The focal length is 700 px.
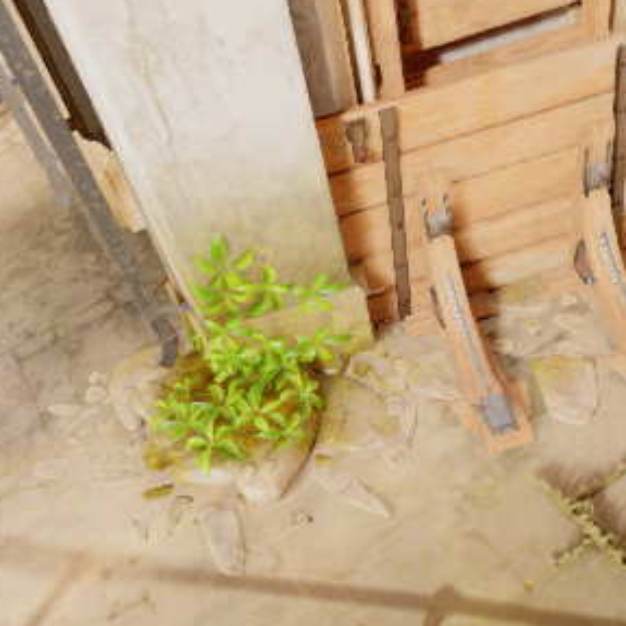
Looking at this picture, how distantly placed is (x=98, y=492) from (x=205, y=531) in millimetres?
908

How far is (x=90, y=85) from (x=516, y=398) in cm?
298

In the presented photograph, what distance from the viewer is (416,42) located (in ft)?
13.8

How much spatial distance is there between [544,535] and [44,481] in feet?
11.0

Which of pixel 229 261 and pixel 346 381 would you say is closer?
pixel 229 261

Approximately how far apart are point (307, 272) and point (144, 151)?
4.06 ft

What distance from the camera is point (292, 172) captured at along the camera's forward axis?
4.07m

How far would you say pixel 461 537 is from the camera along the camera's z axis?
12.4 feet

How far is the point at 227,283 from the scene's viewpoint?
14.5 ft

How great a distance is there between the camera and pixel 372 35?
13.6 feet

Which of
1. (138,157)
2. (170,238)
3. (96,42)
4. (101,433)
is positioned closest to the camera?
(96,42)

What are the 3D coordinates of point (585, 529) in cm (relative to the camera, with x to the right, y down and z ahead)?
(145, 116, 356)

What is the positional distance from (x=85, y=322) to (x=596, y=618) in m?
4.54

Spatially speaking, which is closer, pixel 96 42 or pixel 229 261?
pixel 96 42

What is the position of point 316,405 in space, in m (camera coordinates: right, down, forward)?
(0.02, 0.63, 4.57)

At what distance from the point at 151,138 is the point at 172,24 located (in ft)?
1.83

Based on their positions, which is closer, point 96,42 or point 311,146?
point 96,42

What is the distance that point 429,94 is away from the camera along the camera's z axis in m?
4.14

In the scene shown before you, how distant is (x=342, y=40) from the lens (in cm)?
403

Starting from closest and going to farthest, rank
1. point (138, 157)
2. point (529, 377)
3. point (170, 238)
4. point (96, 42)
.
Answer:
point (96, 42) → point (138, 157) → point (170, 238) → point (529, 377)

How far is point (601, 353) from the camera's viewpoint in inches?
178

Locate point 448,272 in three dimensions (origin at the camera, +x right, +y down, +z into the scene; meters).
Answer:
(0.89, -0.23, 4.68)

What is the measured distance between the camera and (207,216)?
4.14 m
